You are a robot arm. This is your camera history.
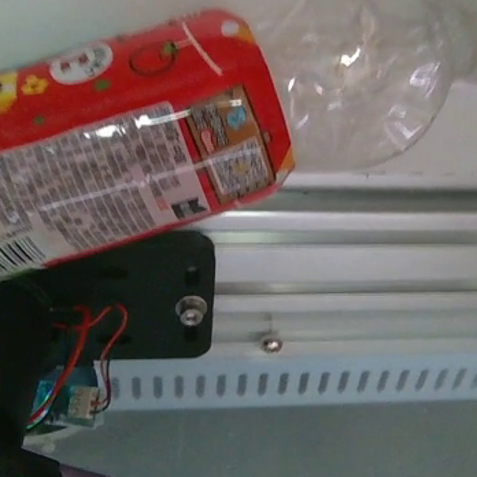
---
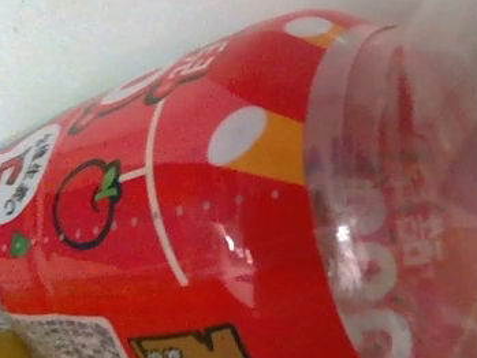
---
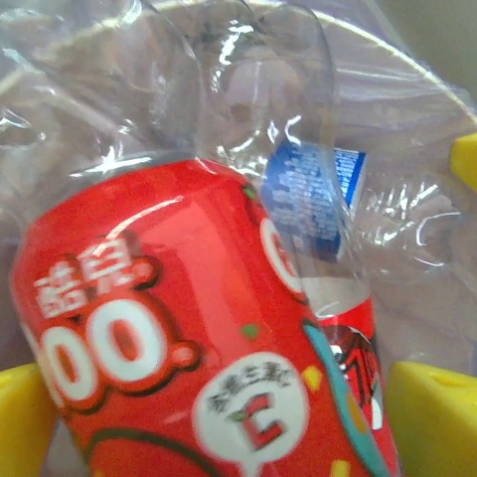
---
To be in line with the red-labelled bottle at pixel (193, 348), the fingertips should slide 0.5 centimetres left.
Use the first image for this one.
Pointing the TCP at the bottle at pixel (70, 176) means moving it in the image up.
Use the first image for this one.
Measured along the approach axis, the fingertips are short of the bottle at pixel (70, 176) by 4.8 centimetres.
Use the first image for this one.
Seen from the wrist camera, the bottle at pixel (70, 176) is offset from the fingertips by 4.2 centimetres left.
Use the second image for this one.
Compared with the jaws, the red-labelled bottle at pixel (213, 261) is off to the left.
